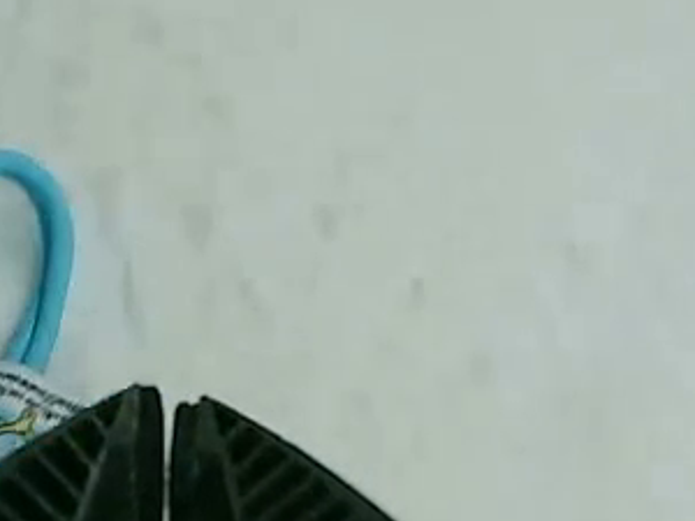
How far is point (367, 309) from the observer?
0.824 feet

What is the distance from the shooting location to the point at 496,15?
0.291 meters

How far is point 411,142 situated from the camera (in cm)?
27.2

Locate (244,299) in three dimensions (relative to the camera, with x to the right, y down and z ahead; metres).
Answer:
(-0.025, 0.009, 0.248)

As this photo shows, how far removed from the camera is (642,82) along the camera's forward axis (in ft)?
0.941

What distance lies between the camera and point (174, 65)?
10.78 inches

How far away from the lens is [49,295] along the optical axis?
0.239 meters

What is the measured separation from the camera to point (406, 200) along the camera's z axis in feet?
0.868

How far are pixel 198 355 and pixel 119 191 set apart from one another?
48 mm

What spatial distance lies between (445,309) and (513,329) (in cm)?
1.6

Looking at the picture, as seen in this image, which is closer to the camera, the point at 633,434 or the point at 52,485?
the point at 52,485

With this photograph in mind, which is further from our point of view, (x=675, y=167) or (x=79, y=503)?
(x=675, y=167)

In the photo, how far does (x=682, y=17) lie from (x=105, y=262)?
169 mm

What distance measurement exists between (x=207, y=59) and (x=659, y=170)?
11.9 cm

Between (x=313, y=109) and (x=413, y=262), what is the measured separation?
0.049 m

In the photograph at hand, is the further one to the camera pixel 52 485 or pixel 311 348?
pixel 311 348

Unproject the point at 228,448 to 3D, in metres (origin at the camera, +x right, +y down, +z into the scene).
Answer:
(-0.014, 0.022, 0.121)

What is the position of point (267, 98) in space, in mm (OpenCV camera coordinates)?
(-21, -42, 273)

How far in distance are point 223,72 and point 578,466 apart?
0.131 meters

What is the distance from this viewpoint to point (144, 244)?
9.89 inches

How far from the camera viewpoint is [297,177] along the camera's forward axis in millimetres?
264
